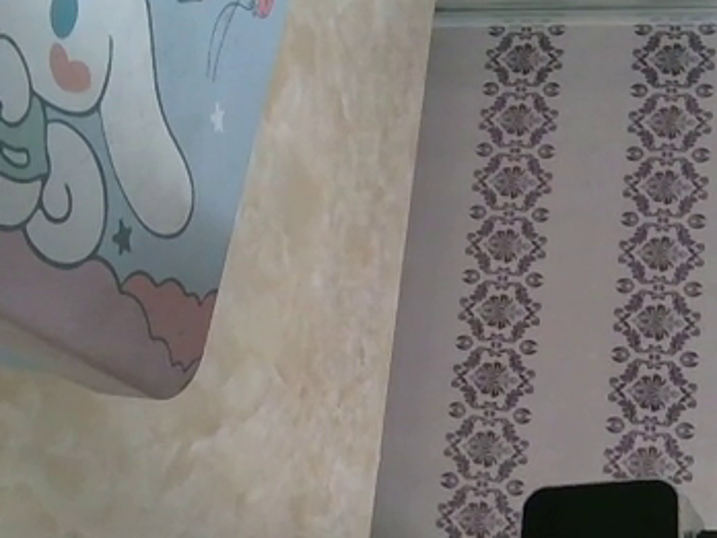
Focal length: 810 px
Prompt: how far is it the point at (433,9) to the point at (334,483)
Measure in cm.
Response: roughly 41.6 cm

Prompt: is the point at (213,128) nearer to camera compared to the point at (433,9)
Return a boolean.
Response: true

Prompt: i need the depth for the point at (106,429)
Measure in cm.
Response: roughly 27.0 cm

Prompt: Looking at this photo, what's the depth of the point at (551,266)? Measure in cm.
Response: roughly 69.9 cm

